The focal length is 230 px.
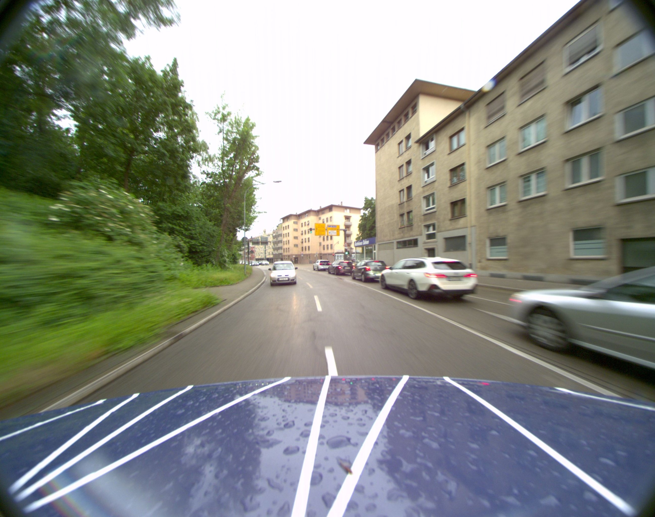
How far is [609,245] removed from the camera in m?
9.98

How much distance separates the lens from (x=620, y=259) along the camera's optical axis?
9.77m

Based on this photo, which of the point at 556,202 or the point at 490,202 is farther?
the point at 490,202

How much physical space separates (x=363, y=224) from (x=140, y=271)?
140 ft

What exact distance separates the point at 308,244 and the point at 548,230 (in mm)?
69426

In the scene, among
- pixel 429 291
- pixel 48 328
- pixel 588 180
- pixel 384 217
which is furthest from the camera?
pixel 384 217

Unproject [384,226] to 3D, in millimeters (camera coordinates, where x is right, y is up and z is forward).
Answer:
(7324, 4553, 30307)

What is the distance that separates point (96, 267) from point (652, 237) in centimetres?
1820

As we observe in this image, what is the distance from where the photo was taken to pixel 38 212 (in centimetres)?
862

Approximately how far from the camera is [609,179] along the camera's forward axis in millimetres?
9894

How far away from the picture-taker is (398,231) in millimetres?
27099

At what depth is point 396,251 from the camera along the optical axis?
27448 mm

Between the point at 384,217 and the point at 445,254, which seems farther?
the point at 384,217

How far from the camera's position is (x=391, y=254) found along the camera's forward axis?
28.8m

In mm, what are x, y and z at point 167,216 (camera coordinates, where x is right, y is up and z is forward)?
(-13328, 3681, 19025)

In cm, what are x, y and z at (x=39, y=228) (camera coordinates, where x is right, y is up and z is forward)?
(-1116, 127, 888)

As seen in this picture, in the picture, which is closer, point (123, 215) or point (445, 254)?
point (123, 215)

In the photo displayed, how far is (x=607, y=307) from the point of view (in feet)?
9.30

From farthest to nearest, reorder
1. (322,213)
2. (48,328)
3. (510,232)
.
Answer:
1. (322,213)
2. (510,232)
3. (48,328)

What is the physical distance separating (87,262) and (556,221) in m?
18.7

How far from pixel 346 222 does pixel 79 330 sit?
230 ft

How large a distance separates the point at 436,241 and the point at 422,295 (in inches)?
593

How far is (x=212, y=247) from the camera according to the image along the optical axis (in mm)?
22563
